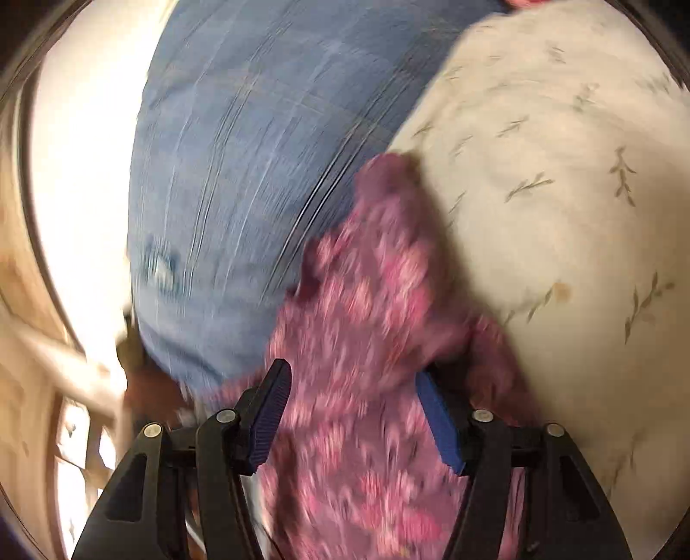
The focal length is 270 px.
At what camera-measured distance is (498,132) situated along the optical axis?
11.2 cm

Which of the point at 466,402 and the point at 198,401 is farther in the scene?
the point at 198,401

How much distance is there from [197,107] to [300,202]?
0.20 metres

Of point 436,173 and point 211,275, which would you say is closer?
point 436,173

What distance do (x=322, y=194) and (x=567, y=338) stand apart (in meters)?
0.29

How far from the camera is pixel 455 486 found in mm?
84

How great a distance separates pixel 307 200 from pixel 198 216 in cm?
18.1

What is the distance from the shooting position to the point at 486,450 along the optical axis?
5.6cm

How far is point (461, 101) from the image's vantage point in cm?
14.8

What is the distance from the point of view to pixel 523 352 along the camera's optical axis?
86 mm

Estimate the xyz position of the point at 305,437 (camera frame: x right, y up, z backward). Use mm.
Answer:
(-42, -141, -229)

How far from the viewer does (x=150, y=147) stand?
28.0 centimetres

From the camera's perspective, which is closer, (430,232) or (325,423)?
(430,232)

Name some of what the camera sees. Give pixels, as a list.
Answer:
- floral garment (367, 301)

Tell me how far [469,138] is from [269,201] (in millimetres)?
255

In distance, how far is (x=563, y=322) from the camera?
7.0cm

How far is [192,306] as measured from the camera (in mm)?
472

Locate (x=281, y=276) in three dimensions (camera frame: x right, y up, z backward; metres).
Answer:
(-0.100, 0.025, -0.389)
